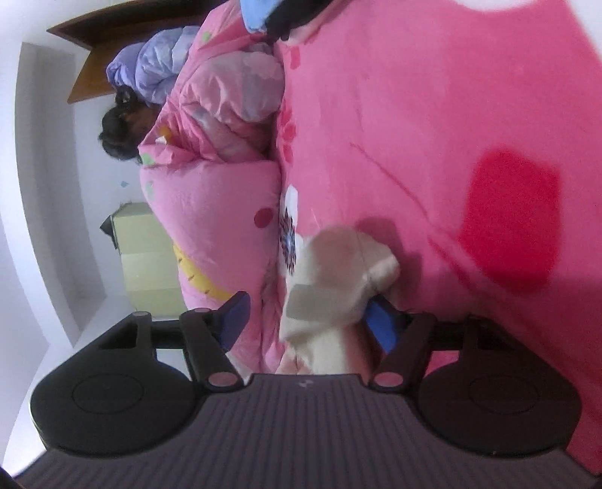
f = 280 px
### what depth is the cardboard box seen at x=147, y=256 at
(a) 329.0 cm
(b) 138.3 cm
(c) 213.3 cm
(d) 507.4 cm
c

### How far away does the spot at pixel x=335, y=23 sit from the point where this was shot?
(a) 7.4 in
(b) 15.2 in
a

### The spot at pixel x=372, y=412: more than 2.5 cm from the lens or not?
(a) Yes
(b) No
a

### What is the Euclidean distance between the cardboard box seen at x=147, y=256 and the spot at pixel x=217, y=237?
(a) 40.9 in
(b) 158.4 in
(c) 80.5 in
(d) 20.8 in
c

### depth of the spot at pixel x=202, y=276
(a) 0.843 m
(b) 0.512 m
b

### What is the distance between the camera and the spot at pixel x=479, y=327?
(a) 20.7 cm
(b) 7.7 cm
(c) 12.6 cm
b

